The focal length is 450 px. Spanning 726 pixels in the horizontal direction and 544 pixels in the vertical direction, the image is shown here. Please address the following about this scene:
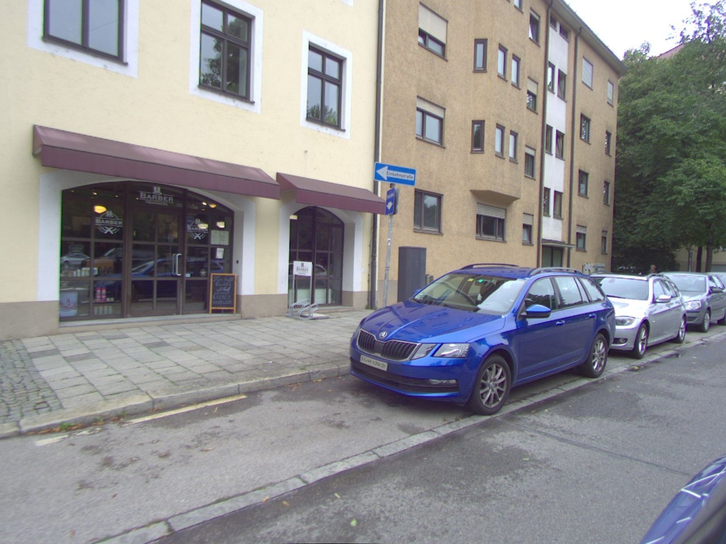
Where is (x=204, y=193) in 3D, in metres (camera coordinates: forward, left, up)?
(9.32, 3.35, 1.60)

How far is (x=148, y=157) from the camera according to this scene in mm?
7427

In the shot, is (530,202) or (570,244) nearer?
(530,202)

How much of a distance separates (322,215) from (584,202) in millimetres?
16657

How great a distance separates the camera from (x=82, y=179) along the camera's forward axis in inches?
290

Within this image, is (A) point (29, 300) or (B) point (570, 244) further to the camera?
(B) point (570, 244)

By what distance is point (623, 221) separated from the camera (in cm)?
3454

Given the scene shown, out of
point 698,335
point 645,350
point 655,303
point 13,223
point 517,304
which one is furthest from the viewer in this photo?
point 698,335

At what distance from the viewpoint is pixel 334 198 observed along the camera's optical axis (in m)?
10.4

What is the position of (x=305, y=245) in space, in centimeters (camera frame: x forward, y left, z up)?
(1375, 178, 77)

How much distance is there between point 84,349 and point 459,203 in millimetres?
12402

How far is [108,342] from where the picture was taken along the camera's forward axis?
6656 mm

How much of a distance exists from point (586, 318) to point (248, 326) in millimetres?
5657

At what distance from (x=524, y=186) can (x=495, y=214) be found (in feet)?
8.65

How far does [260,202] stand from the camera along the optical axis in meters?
9.91

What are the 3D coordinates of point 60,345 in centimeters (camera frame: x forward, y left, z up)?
(641, 449, -105)

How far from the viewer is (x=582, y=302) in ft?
20.2

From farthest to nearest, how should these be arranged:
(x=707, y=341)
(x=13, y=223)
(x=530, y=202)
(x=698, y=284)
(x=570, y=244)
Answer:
1. (x=570, y=244)
2. (x=530, y=202)
3. (x=698, y=284)
4. (x=707, y=341)
5. (x=13, y=223)

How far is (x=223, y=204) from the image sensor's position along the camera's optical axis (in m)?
9.72

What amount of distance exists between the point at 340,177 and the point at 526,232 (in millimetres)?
11183

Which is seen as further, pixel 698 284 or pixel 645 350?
pixel 698 284

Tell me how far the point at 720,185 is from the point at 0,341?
82.4 ft

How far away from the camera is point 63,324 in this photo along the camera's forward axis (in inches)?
283
